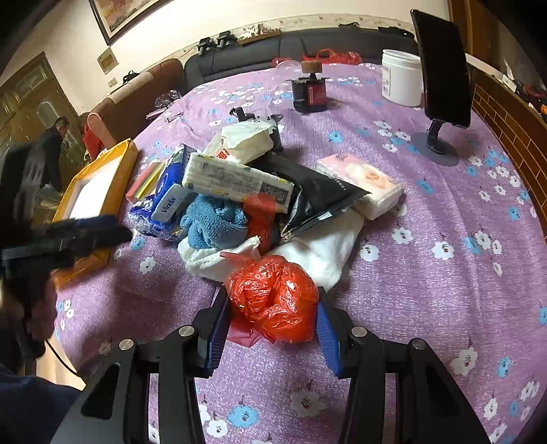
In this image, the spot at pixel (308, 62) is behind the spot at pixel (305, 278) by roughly 13.6 centimeters.
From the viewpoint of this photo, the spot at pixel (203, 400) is 12.3 centimeters away.
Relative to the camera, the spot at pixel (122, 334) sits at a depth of 16.7 centimeters.
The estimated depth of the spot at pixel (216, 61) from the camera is 112.3 centimeters.
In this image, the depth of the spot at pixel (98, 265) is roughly 22.5 centimeters.
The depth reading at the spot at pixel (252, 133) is 15.7 centimeters.
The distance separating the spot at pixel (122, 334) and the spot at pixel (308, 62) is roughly 44.6 centimeters.
